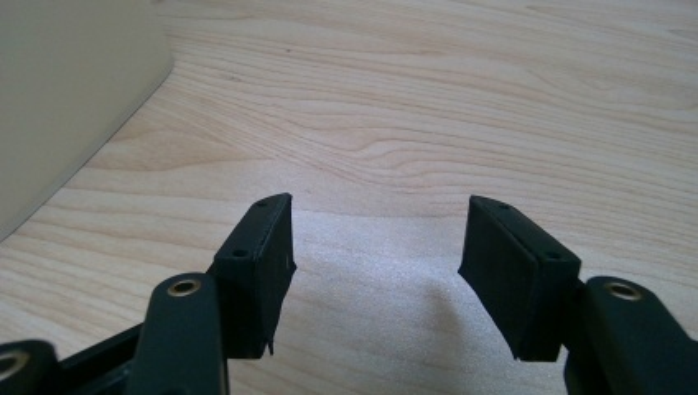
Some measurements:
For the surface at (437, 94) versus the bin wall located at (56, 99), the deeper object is the surface at (437, 94).
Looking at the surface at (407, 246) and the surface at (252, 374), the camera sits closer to the surface at (252, 374).
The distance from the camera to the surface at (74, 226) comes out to 5.4 in.
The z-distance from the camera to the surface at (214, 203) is 5.5 in.
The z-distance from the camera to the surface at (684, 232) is 5.1 in.
